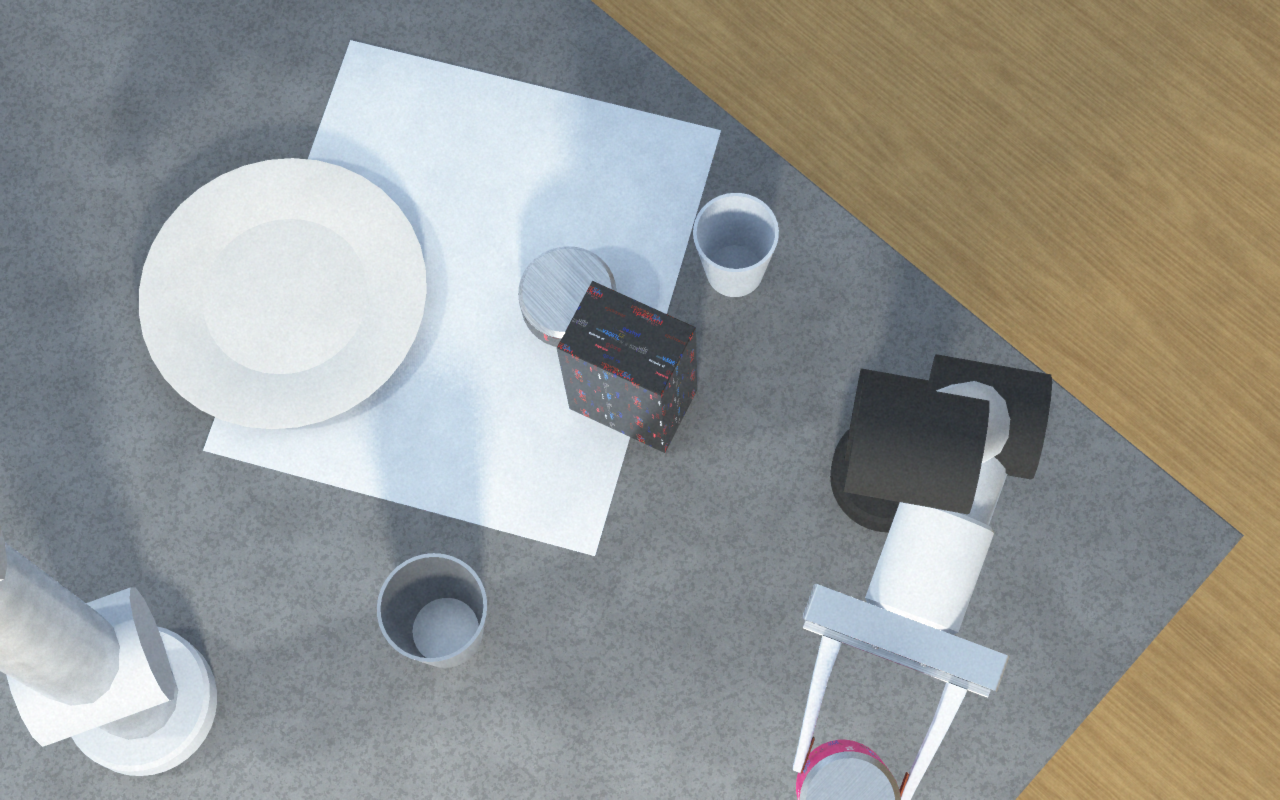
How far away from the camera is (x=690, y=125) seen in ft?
6.208

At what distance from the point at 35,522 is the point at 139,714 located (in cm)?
24.7

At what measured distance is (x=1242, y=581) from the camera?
106.14 inches

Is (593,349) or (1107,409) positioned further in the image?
(1107,409)

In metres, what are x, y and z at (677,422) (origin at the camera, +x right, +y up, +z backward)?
(0.032, -0.019, -1.788)

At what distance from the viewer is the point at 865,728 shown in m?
1.722

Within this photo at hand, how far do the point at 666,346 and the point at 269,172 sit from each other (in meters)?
0.445

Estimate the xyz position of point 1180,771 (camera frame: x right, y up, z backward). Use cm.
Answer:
(67.6, -46.5, -262.4)

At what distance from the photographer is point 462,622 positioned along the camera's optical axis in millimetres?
1756

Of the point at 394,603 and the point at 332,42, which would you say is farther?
the point at 332,42

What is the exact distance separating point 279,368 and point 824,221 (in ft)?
1.629

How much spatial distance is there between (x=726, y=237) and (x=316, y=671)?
513 mm

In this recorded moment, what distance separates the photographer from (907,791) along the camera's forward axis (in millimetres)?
1412

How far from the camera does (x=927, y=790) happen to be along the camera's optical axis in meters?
1.705

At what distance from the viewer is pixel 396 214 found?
1.858m

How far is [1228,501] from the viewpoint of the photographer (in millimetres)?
2729

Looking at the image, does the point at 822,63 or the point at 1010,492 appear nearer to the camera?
the point at 1010,492
